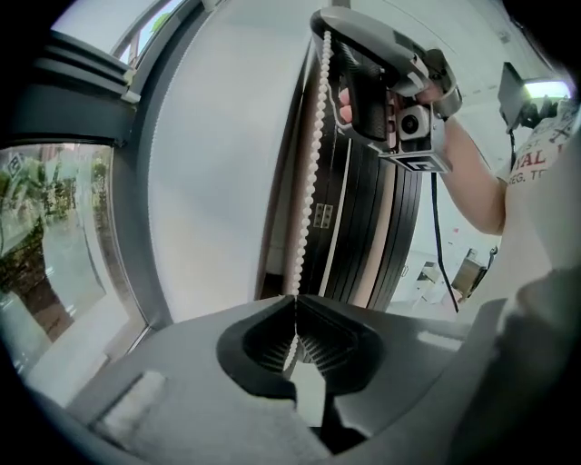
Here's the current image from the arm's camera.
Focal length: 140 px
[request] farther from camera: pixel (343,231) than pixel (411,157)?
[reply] Yes.
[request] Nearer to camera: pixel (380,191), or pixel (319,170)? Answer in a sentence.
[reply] Of pixel (380,191) and pixel (319,170), the shallower in depth is pixel (319,170).
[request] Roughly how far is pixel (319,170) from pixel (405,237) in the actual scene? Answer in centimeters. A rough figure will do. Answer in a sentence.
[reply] The 3D distance between pixel (319,170) and pixel (405,237) comes to 43 cm.
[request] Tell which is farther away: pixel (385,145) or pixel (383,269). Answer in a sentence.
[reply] Of pixel (385,145) and pixel (383,269), the more distant from the viewpoint is pixel (383,269).
